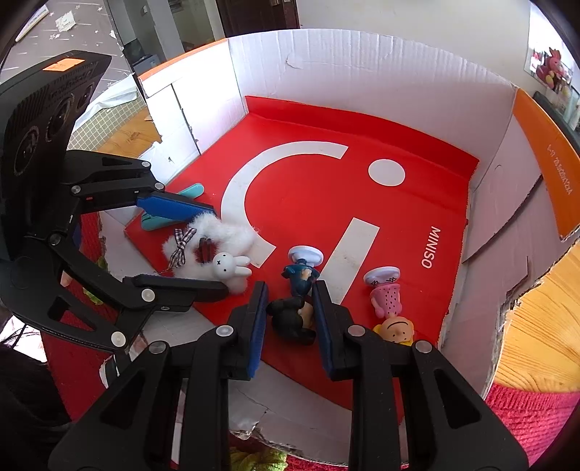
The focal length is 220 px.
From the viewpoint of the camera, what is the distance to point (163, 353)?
0.199ft

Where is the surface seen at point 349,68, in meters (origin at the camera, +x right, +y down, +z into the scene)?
(0.052, -0.139, 0.149)

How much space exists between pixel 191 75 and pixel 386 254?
0.230 meters

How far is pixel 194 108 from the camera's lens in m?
0.188

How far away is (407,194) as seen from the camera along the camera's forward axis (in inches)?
6.15

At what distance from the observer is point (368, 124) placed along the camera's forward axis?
0.179m

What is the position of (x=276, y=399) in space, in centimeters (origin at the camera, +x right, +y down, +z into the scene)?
(-0.6, 9.0, 9.5)

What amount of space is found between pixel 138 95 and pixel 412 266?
1.337 metres

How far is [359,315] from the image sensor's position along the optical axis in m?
0.114

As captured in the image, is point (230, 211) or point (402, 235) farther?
point (230, 211)

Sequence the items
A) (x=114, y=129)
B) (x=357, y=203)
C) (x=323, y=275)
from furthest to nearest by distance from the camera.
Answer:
(x=114, y=129) → (x=357, y=203) → (x=323, y=275)

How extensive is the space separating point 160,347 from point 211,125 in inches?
8.86

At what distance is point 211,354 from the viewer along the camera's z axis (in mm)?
63

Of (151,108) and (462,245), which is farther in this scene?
(151,108)

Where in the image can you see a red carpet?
(525, 416)

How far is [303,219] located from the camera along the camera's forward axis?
15.9cm

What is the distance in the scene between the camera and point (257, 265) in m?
0.142

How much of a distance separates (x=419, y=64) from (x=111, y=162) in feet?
0.794
